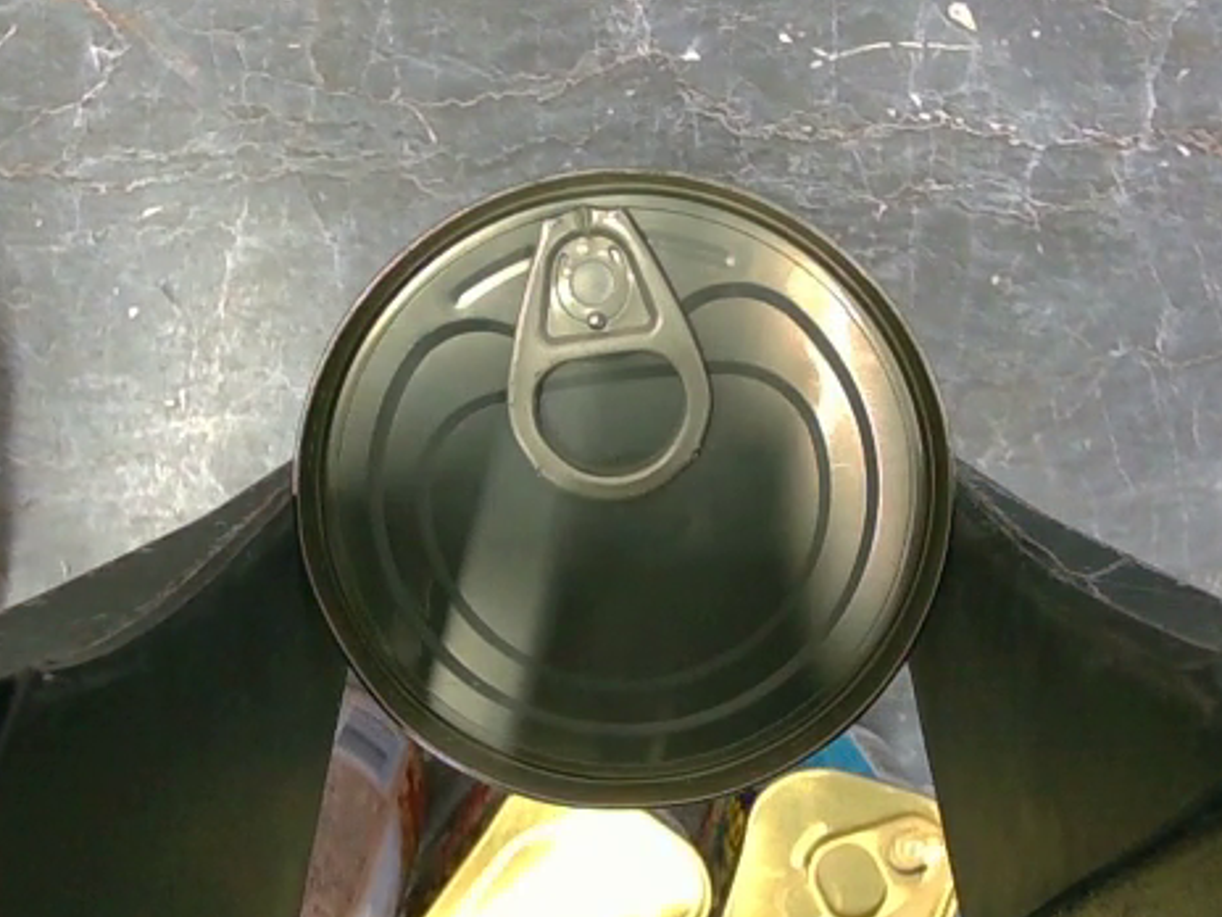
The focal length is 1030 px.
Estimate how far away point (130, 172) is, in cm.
27.2
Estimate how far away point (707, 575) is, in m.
0.120
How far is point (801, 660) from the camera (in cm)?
12.1
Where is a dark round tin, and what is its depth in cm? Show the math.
Position in the image: (625, 467)
Opposite edges: (298, 490), (949, 490)
Size in the image = 949 - 298 = 651 px
True size ≈ 7.4 cm
Distance from the camera = focal length × true size / size in the image = 1030 × 7.4 / 651 = 11.7 cm
